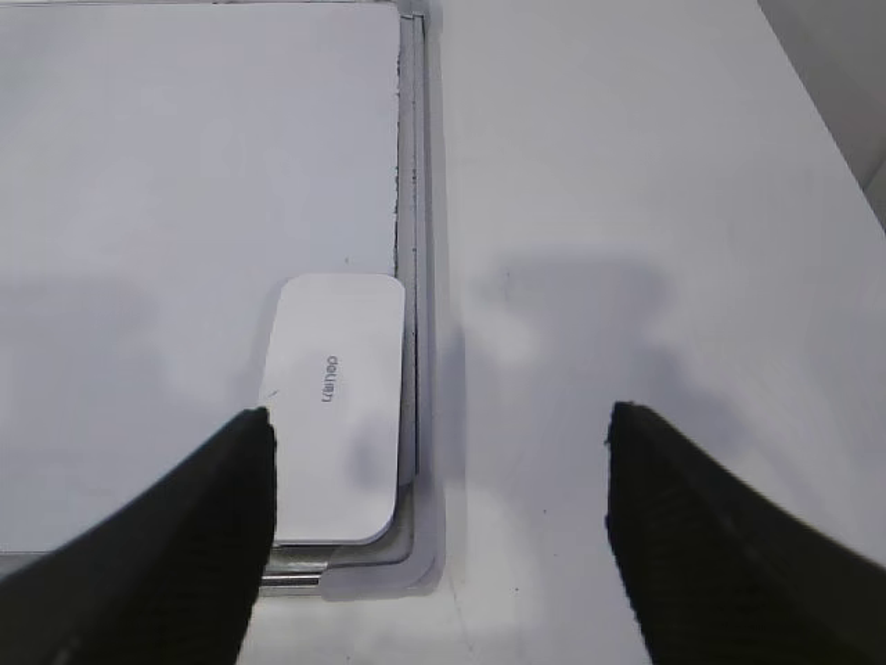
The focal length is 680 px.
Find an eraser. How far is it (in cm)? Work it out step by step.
Location: (339, 402)
Endpoints: (268, 409), (401, 415)
Span in the image = √((401 - 268)² + (415 - 409)²) = 133 px
True span ≈ 5.6 cm
Distance = focal length × true span / span in the image = 680 × 5.6 / 133 = 28.6 cm
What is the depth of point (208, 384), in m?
0.333
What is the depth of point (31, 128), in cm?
44.1
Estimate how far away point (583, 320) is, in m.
0.365
